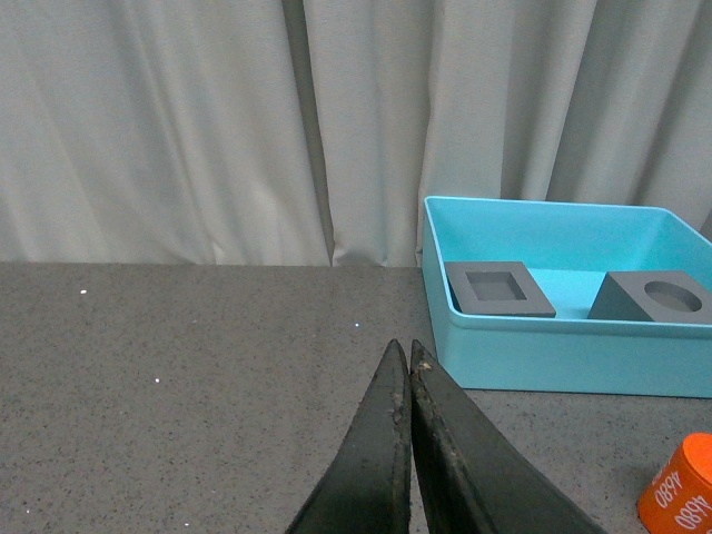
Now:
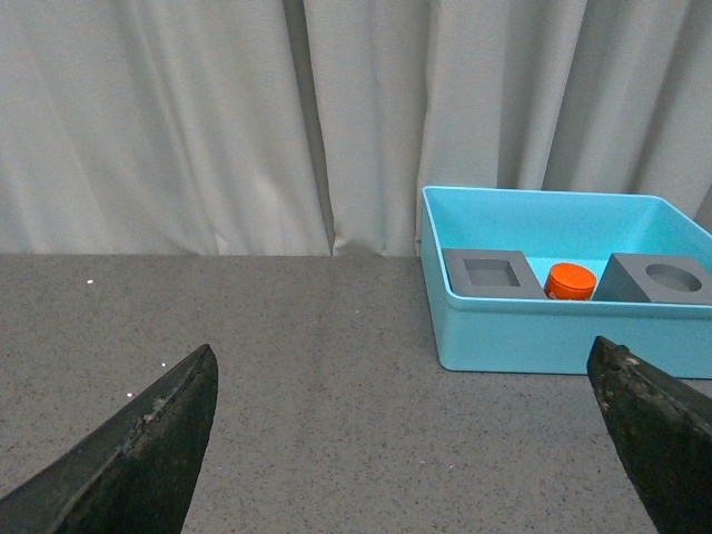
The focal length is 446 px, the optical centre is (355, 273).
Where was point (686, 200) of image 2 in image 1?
[694, 211]
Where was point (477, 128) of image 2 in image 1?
[481, 138]
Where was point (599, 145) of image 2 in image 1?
[604, 155]
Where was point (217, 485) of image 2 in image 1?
[210, 510]
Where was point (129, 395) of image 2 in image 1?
[121, 413]
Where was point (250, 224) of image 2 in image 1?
[248, 233]
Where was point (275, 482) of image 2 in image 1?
[270, 507]
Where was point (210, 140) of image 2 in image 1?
[208, 148]
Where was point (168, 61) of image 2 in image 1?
[164, 68]
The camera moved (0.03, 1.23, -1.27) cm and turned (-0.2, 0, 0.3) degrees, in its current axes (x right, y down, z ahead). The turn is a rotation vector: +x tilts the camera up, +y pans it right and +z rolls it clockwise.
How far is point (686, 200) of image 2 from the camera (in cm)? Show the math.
In image 1: (694, 211)
Lens distortion: small
Corrected for the turn = (694, 211) rotated by (0.2, 0, -0.3) degrees = (694, 208)
Parallax in x = 694 - 686 = 8 px, too small to triangulate
Depth by eye: about 61.1 cm
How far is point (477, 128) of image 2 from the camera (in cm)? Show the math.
In image 1: (481, 138)
Lens distortion: small
Corrected for the turn = (481, 138) rotated by (0.2, 0, -0.3) degrees = (480, 136)
Parallax in y = 136 - 128 = 8 px, too small to triangulate
Depth by eye: about 53.3 cm
